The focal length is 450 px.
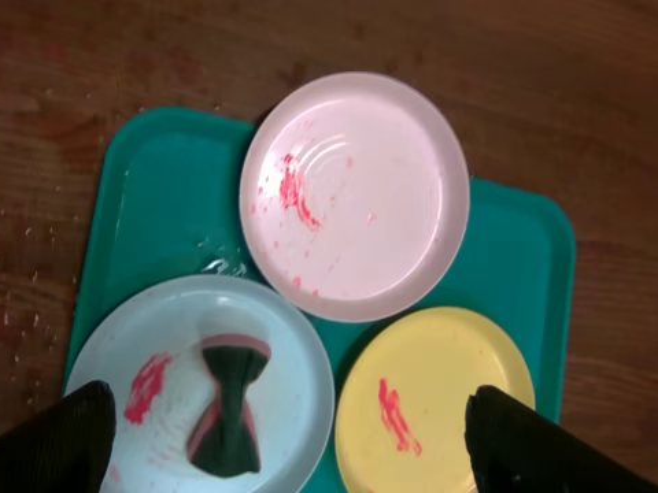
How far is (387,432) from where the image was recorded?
14.60 inches

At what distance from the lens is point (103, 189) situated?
294mm

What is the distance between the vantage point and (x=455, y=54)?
1.355 feet

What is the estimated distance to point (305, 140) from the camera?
33.3cm

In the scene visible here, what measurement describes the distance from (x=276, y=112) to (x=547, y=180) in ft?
0.93

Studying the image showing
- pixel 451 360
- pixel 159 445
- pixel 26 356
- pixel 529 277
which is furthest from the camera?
pixel 529 277

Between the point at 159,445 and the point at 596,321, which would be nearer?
the point at 159,445

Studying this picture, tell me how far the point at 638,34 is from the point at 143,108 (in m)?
0.51

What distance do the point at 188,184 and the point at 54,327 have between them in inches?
5.38

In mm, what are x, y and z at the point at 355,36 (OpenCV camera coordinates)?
(22, -178, 378)

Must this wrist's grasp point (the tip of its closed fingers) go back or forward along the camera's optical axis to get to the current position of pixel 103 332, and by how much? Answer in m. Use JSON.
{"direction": "forward", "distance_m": 0.194}

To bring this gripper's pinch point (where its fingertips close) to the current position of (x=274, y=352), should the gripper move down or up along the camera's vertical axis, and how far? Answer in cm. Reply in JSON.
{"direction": "down", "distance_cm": 4.7}

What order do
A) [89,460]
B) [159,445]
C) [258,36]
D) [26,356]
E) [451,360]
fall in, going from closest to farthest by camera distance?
1. [89,460]
2. [26,356]
3. [159,445]
4. [258,36]
5. [451,360]

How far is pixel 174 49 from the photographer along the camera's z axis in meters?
0.32

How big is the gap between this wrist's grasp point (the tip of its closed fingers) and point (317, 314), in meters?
0.24

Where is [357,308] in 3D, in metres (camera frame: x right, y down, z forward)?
(0.021, 0.050, 0.357)

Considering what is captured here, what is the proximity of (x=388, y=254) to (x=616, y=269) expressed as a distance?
26.2 centimetres

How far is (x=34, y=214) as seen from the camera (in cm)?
28.7

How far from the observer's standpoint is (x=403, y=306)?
1.175 feet

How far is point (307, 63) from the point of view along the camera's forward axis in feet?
1.19

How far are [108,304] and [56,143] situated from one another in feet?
0.39

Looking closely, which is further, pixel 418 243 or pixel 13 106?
pixel 418 243

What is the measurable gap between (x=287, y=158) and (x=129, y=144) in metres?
0.11

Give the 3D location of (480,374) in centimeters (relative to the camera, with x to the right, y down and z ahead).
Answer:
(13.3, 11.3, 40.4)

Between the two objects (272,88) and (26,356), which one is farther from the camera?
(272,88)

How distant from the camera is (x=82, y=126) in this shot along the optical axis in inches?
11.80

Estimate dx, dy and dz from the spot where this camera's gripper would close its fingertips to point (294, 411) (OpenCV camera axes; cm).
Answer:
(-1.8, 9.4, 24.7)
